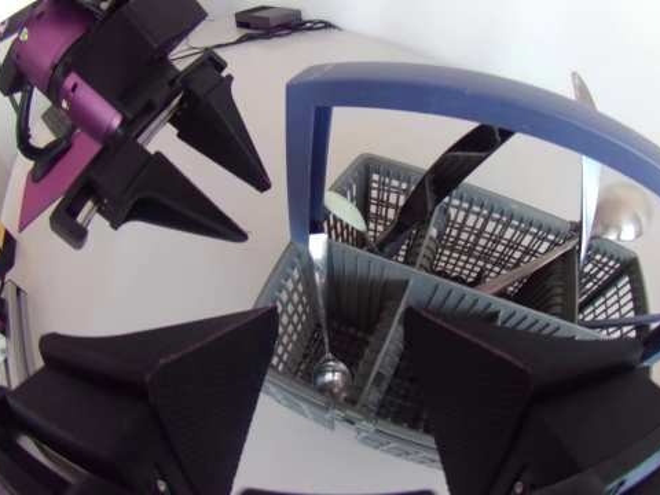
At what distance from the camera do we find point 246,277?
0.940 feet

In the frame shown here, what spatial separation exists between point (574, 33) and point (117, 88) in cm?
63.0

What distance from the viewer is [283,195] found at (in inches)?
13.58

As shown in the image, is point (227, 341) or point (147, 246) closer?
point (227, 341)

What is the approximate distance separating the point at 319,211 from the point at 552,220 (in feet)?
0.510

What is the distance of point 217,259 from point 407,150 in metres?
0.268

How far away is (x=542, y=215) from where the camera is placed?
0.174 m

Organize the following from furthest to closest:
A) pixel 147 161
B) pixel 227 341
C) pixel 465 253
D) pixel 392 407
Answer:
pixel 465 253 > pixel 392 407 > pixel 147 161 > pixel 227 341

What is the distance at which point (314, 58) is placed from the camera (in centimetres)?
59.1

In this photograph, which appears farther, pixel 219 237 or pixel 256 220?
pixel 256 220

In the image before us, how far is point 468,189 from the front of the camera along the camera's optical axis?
0.191 m

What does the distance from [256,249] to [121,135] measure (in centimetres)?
19.1

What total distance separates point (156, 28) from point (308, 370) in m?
0.235

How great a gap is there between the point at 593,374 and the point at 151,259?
14.17 inches

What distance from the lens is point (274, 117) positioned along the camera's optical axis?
17.56 inches

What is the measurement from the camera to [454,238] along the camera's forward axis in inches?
8.98

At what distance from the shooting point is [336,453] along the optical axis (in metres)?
0.195

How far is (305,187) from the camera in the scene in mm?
123

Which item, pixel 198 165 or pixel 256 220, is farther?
pixel 198 165

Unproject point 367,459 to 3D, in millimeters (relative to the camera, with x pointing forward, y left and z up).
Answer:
(190, -26, -157)

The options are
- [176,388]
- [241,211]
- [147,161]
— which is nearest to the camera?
[176,388]

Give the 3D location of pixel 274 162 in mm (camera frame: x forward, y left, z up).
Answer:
(380, 71, 106)

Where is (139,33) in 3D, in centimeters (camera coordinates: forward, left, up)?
(8.5, 7.7, 8.3)
